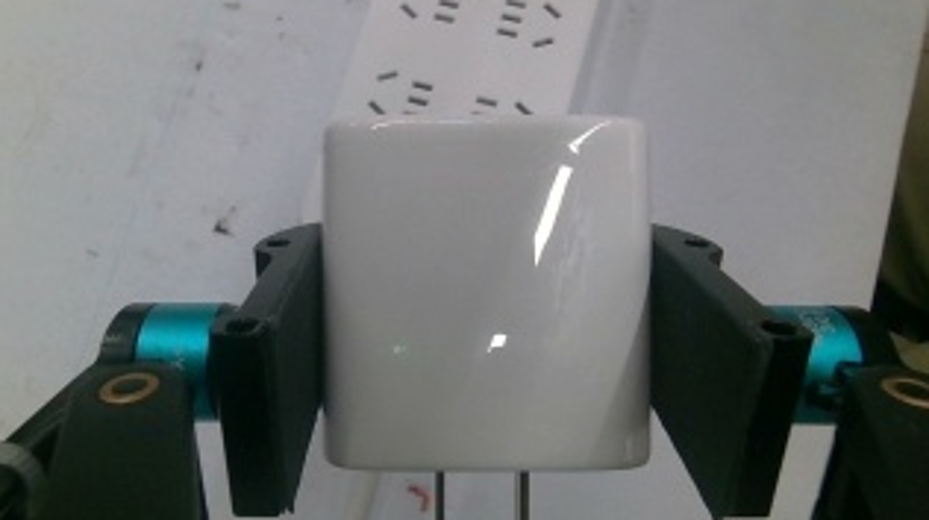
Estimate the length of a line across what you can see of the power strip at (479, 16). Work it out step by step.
Real size ≈ 8.7 cm
Opposite edges: (368, 16), (595, 16)
Size in the image = 595 − 368 = 227 px
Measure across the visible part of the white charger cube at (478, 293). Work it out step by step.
Real size ≈ 4.7 cm
Opposite edges: (327, 293), (645, 293)
Size in the image = 645 − 327 = 318 px
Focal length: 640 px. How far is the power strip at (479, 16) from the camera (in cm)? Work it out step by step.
Distance = focal length × real size / size in the image = 640 × 8.7 / 227 = 24.5 cm
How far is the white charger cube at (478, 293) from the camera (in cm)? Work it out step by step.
Distance = focal length × real size / size in the image = 640 × 4.7 / 318 = 9.5 cm
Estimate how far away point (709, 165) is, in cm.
25.8
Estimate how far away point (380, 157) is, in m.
0.094
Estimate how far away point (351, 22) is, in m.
0.281
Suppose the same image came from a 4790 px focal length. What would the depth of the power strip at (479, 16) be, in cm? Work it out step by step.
Distance = focal length × real size / size in the image = 4790 × 8.7 / 227 = 183.6 cm
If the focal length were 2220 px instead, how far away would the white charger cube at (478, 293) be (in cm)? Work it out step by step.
Distance = focal length × real size / size in the image = 2220 × 4.7 / 318 = 32.8 cm
